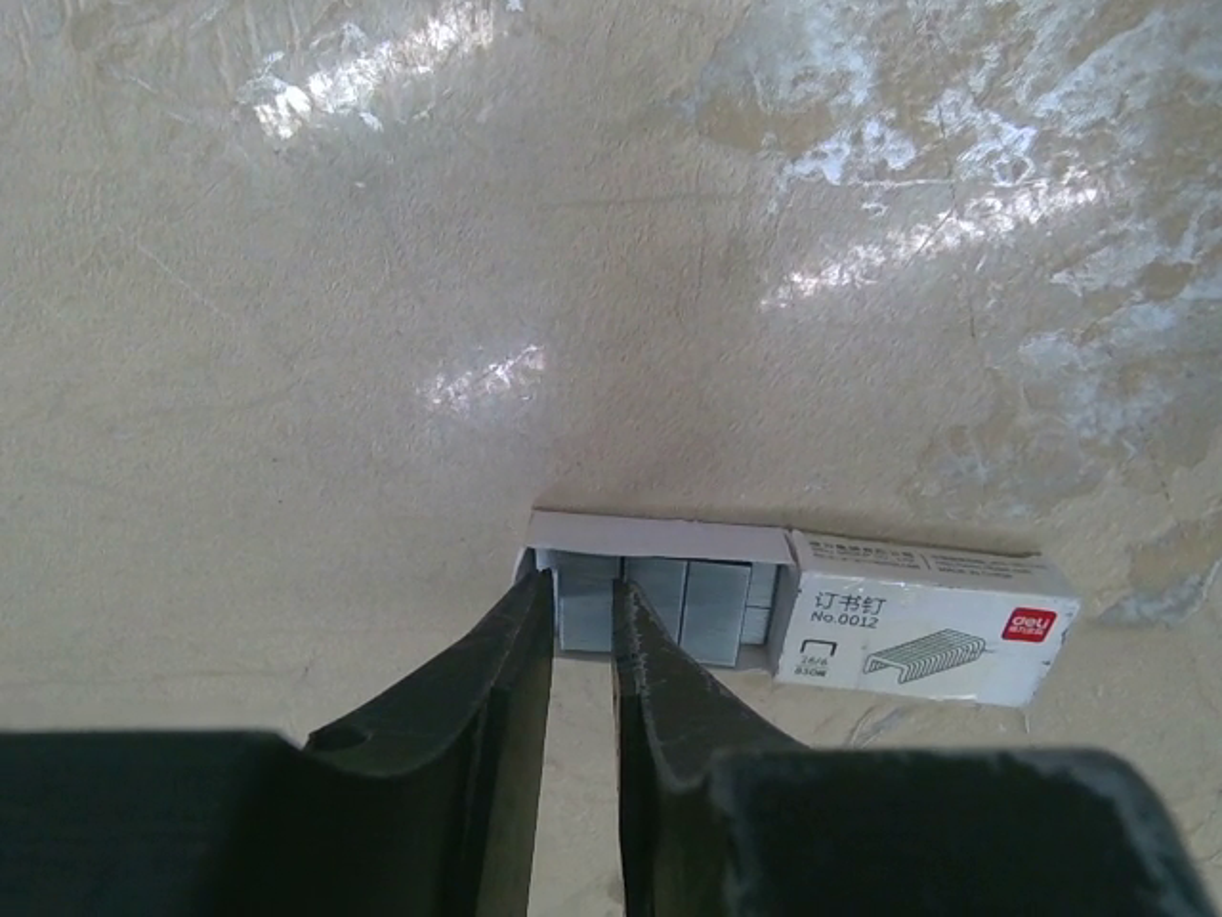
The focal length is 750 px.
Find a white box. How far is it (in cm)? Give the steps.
Pixel: (892, 619)
Endpoints: (779, 606), (1064, 635)
Span in pixels = √((1064 − 779)² + (635 − 606)²) = 286 px
Physical span ≈ 5.6 cm
Distance from the camera = focal length × physical span / span in pixels = 750 × 5.6 / 286 = 14.7 cm
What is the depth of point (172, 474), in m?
0.162
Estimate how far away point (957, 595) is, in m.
0.142
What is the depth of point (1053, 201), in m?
0.122
